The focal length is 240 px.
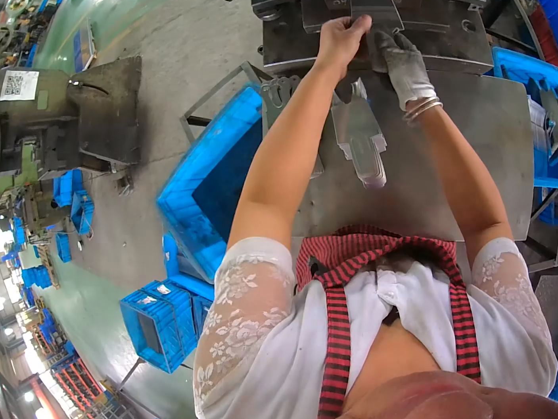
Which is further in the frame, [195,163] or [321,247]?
[195,163]

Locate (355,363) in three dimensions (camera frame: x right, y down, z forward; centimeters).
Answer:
(6.1, 12.6, 16.2)

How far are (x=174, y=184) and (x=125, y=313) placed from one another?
92.9cm

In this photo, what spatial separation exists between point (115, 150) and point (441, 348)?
6.369ft

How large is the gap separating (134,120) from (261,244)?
5.995ft

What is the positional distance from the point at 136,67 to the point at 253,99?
1667mm

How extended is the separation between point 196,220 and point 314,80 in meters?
0.62

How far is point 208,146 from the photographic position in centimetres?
62.1

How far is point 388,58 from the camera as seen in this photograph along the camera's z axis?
0.25 metres

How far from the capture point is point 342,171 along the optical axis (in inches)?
18.70

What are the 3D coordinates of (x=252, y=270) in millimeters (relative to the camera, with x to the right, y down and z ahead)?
(-26, 58, 225)

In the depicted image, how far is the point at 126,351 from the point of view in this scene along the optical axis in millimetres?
2468

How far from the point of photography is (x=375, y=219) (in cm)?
47.4

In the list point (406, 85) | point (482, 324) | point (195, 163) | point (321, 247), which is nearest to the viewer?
point (482, 324)

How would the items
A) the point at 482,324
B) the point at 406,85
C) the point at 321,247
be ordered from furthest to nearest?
the point at 321,247, the point at 406,85, the point at 482,324

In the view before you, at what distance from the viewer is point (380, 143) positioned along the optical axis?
38.7 centimetres

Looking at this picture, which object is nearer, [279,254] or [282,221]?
[279,254]

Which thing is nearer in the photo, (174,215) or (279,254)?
(279,254)

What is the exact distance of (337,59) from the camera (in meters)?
0.26

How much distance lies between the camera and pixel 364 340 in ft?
0.59

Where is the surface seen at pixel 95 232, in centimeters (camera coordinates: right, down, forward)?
(-202.7, 25.1, 209.6)

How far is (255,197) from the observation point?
28.3 cm

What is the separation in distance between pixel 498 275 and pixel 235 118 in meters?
0.63
